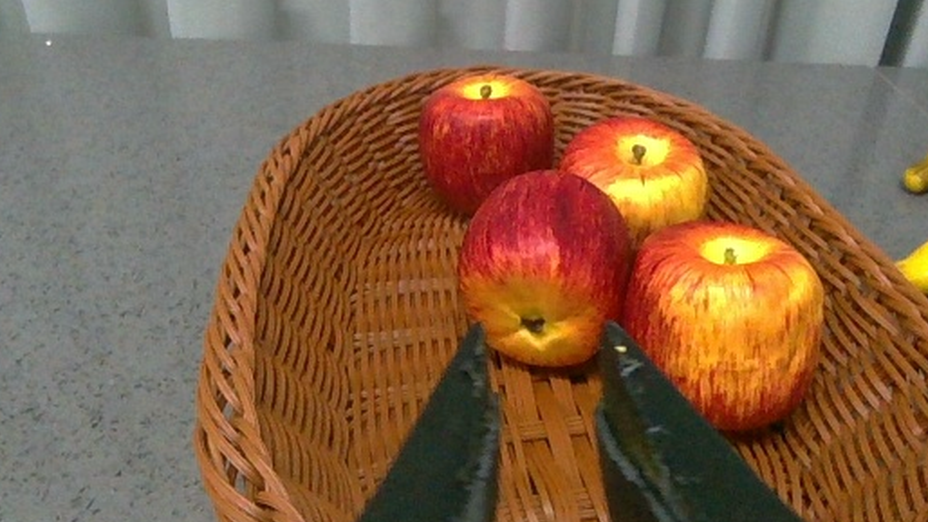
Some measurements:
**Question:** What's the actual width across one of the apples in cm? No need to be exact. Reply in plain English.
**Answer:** About 6 cm, judging by the image.

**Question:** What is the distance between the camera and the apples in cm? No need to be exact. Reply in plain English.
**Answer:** It's 26 cm away.

